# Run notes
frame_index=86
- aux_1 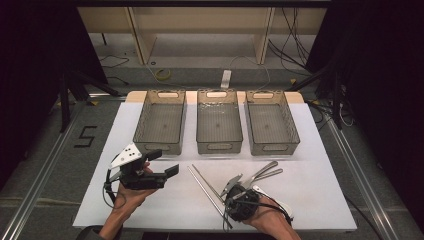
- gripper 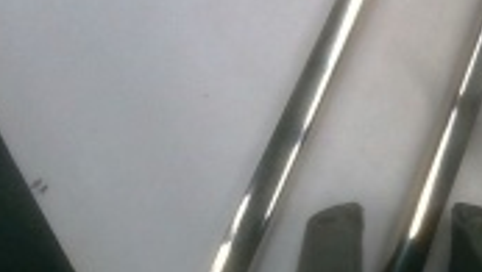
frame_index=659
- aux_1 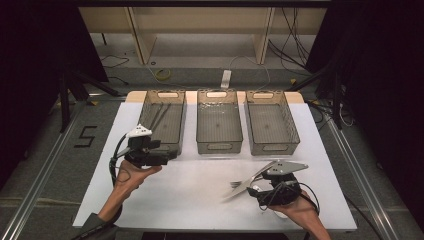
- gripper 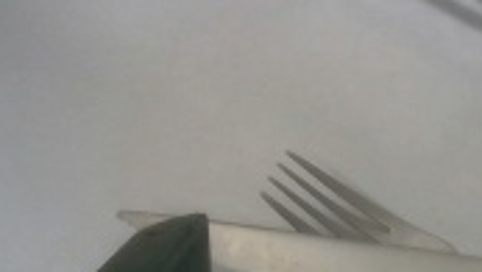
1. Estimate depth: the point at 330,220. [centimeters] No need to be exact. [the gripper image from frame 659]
19
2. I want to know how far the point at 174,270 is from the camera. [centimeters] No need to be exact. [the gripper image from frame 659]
8
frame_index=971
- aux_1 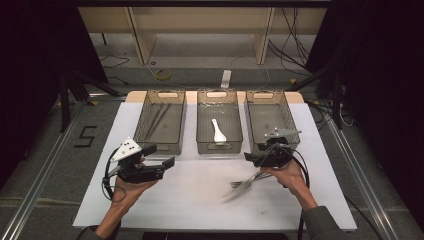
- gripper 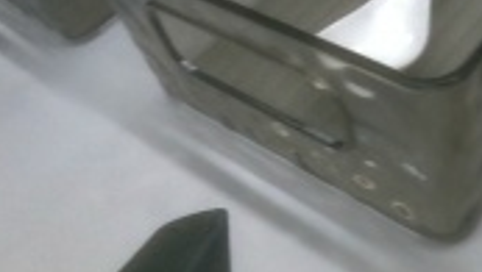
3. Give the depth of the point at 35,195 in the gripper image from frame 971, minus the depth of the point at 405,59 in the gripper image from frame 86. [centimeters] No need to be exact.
15
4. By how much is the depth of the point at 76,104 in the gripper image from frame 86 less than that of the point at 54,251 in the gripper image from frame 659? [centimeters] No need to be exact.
9
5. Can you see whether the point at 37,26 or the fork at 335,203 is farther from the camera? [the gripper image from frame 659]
point at 37,26
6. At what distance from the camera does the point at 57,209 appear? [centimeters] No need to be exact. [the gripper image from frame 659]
22
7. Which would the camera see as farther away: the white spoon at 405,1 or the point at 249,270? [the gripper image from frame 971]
white spoon at 405,1
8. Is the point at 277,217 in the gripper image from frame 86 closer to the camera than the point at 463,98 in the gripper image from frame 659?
Yes
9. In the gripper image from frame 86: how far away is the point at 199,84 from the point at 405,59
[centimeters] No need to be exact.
4
